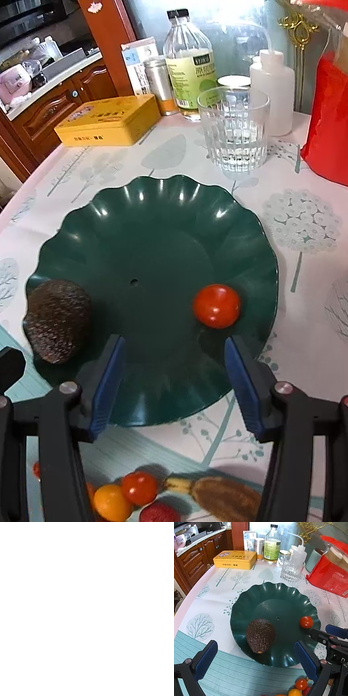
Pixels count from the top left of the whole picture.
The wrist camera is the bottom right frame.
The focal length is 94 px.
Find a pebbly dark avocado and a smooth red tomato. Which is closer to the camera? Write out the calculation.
Pebbly dark avocado: at (260, 636), depth ≈ 16.6 cm
Smooth red tomato: at (306, 622), depth ≈ 21.5 cm
Compare the depths: 16.6 < 21.5
Answer: pebbly dark avocado
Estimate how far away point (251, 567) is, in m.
0.363
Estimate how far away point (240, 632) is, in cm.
21.0
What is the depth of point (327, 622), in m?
0.248
